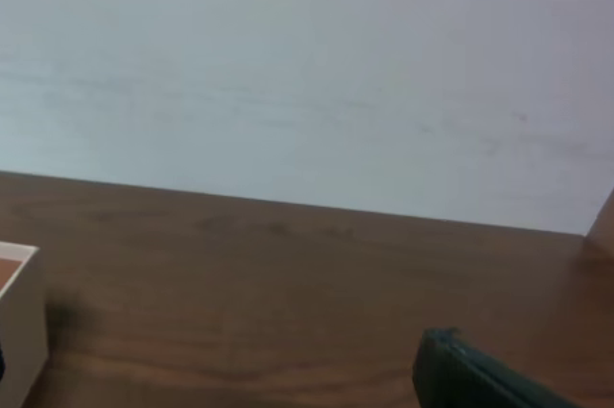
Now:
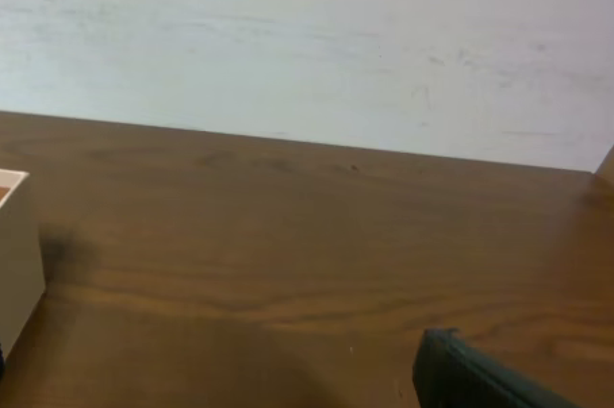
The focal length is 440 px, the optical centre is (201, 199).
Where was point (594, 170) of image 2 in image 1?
[585, 234]
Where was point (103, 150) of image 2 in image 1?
[107, 212]
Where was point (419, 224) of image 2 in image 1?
[416, 290]
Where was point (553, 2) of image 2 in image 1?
[531, 78]
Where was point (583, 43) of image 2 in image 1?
[563, 115]
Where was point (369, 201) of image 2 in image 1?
[366, 266]
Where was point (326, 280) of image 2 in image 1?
[325, 348]
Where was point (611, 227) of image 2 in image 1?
[605, 293]
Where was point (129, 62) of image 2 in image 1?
[134, 129]
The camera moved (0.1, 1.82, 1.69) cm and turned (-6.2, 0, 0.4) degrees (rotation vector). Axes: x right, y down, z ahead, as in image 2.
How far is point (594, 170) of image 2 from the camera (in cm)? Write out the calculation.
Match in image 1: (585, 234)
Lens distortion: small
Without the rotation = (585, 234) rotated by (6.2, 0, -0.4) degrees = (584, 184)
Disparity in y = 184 - 170 = 14 px
Pixels from centre = 184 - 199 = -15 px
Depth = (focal length * move down - pixels from centre * move ahead) / disparity = (440 * 1.82 - (-15) * 1.69) / 14 = (800.8 - (-25.35)) / 14 = 826.15 / 14 = 59.0 cm
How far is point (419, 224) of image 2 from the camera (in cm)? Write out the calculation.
Match in image 1: (416, 290)
Lens distortion: small
Without the rotation = (416, 290) rotated by (6.2, 0, -0.4) degrees = (413, 240)
Disparity in y = 240 - 224 = 16 px
Pixels from centre = 240 - 199 = 41 px
Depth = (focal length * move down - pixels from centre * move ahead) / disparity = (440 * 1.82 - 41 * 1.69) / 16 = (800.8 - 69.29) / 16 = 731.51 / 16 = 45.7 cm
